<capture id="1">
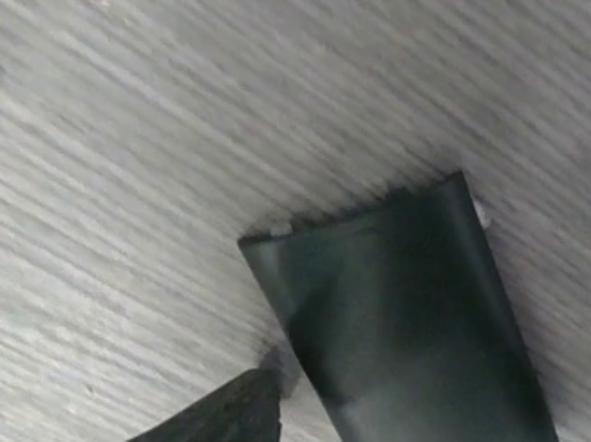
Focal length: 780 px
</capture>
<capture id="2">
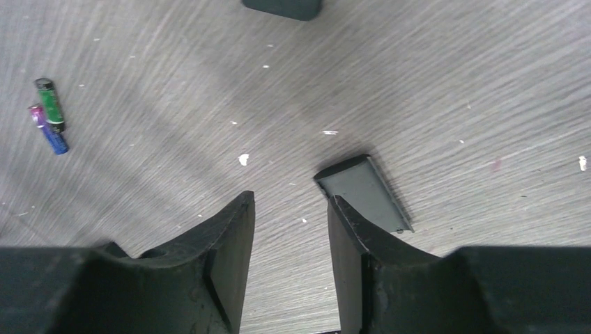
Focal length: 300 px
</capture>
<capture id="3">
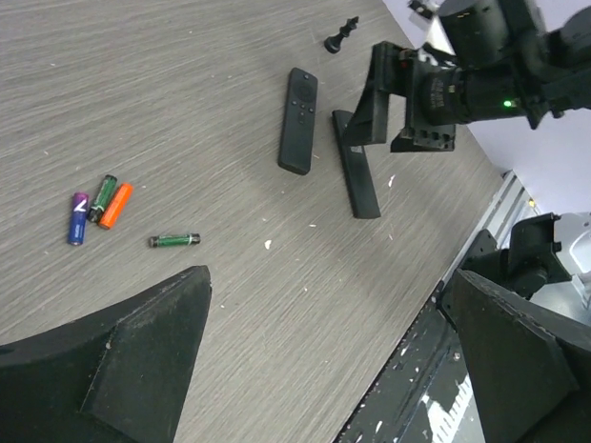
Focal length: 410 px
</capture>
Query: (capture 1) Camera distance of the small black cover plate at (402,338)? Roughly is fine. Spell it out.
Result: Thirteen centimetres
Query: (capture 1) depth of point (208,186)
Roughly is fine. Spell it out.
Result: Thirteen centimetres
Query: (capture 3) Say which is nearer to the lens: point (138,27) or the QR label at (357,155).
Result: Point (138,27)
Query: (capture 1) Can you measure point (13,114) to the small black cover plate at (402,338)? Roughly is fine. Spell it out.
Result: Seven centimetres
